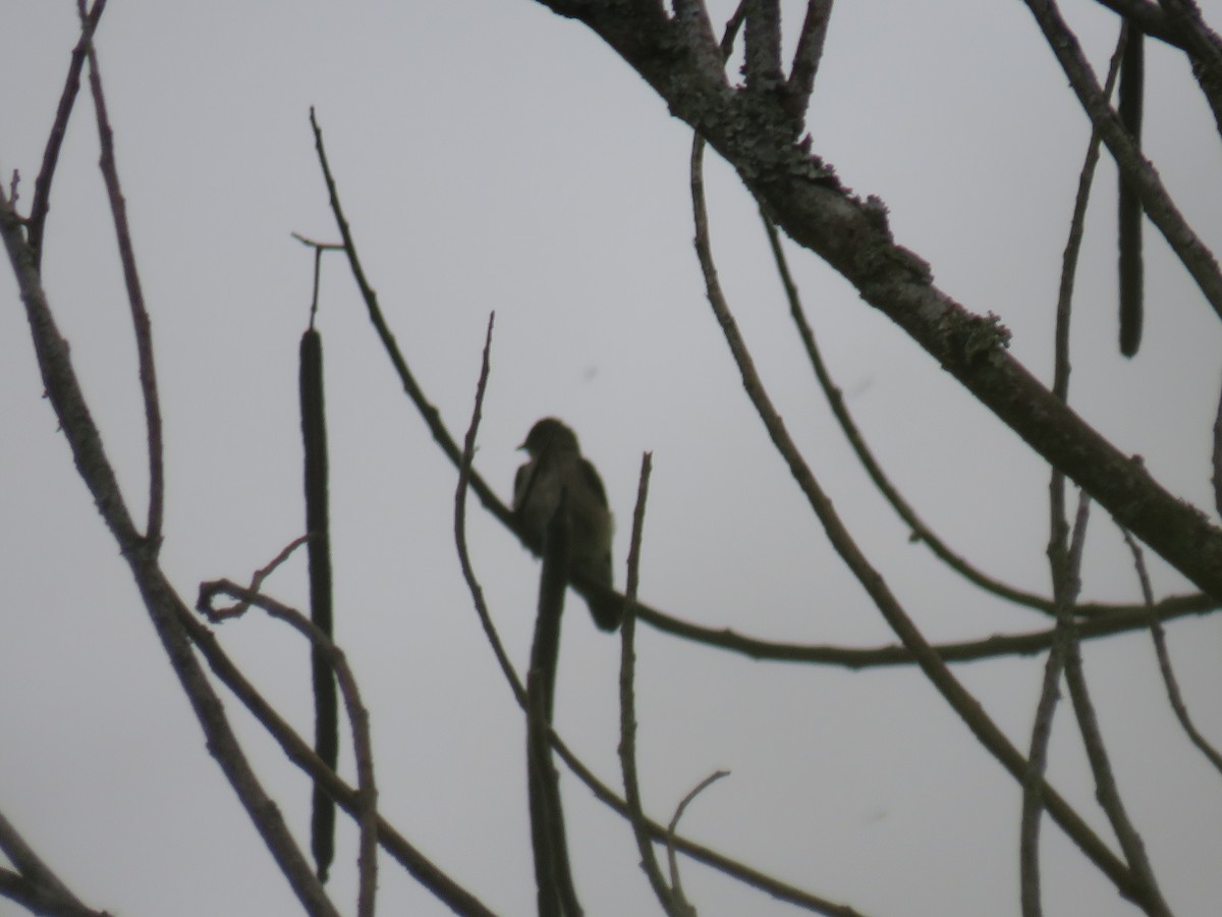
Which is farther out, point (711, 97) or the long seed pod at (320, 587)? Tell me briefly. It's the long seed pod at (320, 587).
Determine the distance from point (174, 631) to the bare branch at (869, 570). Round it. Tell me briefly. approx 45 cm
Depth to the bare branch at (869, 570), please. Round it. Tell me briefly. Looks like 138 cm.
Is point (664, 31) less than 200 cm away from where the picture was taken? Yes.
Along the viewing direction, how far away is point (762, 81)? Round it. Tell me briefly. Somewhere near 130 cm.
